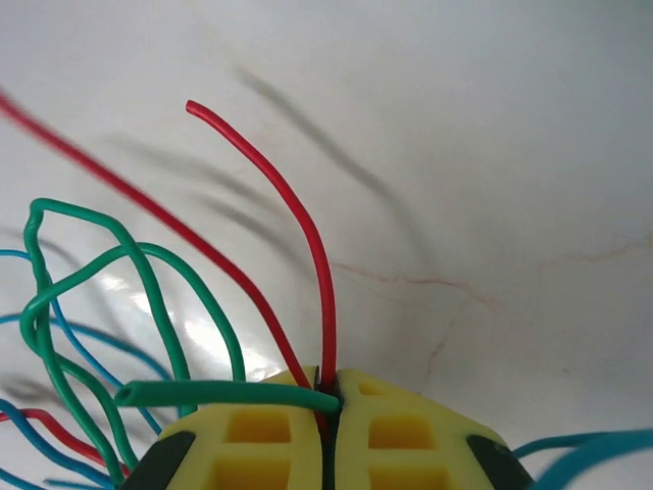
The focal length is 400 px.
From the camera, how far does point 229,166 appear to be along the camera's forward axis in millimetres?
117

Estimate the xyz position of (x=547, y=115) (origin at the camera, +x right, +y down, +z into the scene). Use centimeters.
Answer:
(5.8, -3.4, 10.4)

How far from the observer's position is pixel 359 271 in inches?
4.54

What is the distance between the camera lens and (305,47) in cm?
11.1

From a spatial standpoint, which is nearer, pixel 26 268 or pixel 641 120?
pixel 641 120

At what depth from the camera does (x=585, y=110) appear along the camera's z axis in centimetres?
10.3

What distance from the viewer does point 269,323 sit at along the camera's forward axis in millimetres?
119

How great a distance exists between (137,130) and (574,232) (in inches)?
5.04

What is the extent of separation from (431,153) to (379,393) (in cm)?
6.5

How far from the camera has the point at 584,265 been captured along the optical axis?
0.107 m

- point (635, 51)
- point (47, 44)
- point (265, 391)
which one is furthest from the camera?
point (47, 44)

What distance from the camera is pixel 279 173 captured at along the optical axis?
0.114m

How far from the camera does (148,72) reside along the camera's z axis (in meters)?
0.117

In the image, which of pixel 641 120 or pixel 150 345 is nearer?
pixel 641 120

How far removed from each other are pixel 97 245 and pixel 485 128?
120 mm

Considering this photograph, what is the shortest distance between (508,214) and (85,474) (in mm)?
157

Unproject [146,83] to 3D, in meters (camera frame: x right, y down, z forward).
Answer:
(-0.053, -0.048, 0.118)
